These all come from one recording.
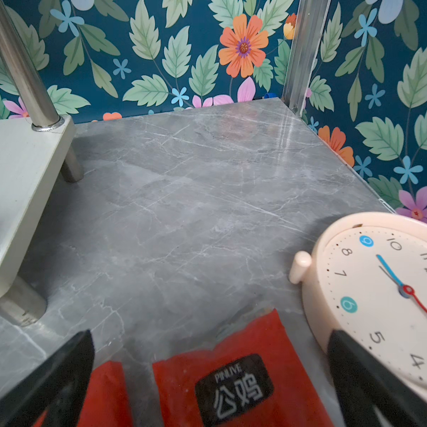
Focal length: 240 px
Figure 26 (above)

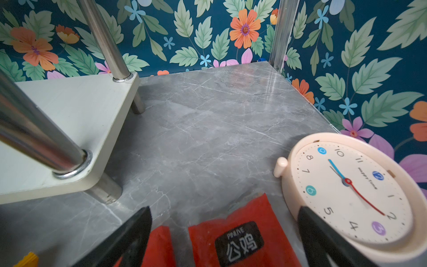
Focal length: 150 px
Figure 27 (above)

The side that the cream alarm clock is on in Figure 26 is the right.
